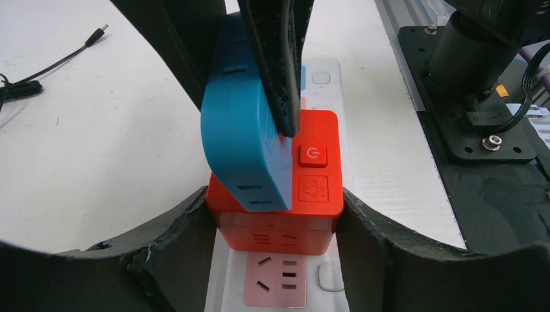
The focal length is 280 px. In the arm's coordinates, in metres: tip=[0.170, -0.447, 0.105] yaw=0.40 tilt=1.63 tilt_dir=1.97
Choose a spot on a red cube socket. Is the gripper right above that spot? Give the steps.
Red cube socket: pixel (311, 188)
Where the gripper would land: (276, 194)
Error right in the image ≈ 0.018 m
Error up in the image ≈ -0.016 m, after correcting for the viewing angle (in raw pixels, the point is above the landing spot)
Image right, in the arm's axes = (cos(yaw), sin(yaw)) = (cos(0.40), sin(0.40)) = (0.921, 0.389)
Image up, in the arm's axes = (-sin(yaw), cos(yaw)) = (-0.389, 0.921)
Move = error right × image right + error up × image up = 0.018 × (0.921, 0.389) + (-0.016) × (-0.389, 0.921) = (0.023, -0.008) m
New position = tip + move = (0.170, -0.447) + (0.023, -0.008) = (0.193, -0.455) m
Distance to move = √(0.023² + (-0.008)²) = 0.024 m
Lined up (within 0.02 m)? 0.024 ≥ 0.02, so no
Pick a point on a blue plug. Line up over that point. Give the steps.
Blue plug: pixel (243, 130)
Where the gripper would land: (276, 194)
Error right in the image ≈ 0.000 m
Error up in the image ≈ -0.035 m, after correcting for the viewing angle (in raw pixels, the point is above the landing spot)
Image right, in the arm's axes = (cos(yaw), sin(yaw)) = (cos(0.40), sin(0.40)) = (0.921, 0.389)
Image up, in the arm's axes = (-sin(yaw), cos(yaw)) = (-0.389, 0.921)
Move = error right × image right + error up × image up = 0.000 × (0.921, 0.389) + (-0.035) × (-0.389, 0.921) = (0.014, -0.032) m
New position = tip + move = (0.170, -0.447) + (0.014, -0.032) = (0.184, -0.479) m
Distance to move = √(0.014² + (-0.032)²) = 0.035 m
Lined up before moving (within 0.02 m)? 0.035 ≥ 0.02, so no
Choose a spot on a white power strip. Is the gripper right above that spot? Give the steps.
White power strip: pixel (329, 93)
Where the gripper would land: (276, 194)
Error right in the image ≈ 0.042 m
Error up in the image ≈ 0.114 m
Image right, in the arm's axes = (cos(yaw), sin(yaw)) = (cos(0.40), sin(0.40)) = (0.921, 0.389)
Image up, in the arm's axes = (-sin(yaw), cos(yaw)) = (-0.389, 0.921)
Move = error right × image right + error up × image up = 0.042 × (0.921, 0.389) + 0.114 × (-0.389, 0.921) = (-0.006, 0.121) m
New position = tip + move = (0.170, -0.447) + (-0.006, 0.121) = (0.164, -0.326) m
Distance to move = √((-0.006)² + 0.121²) = 0.121 m
Lined up (within 0.02 m)? 0.121 ≥ 0.02, so no
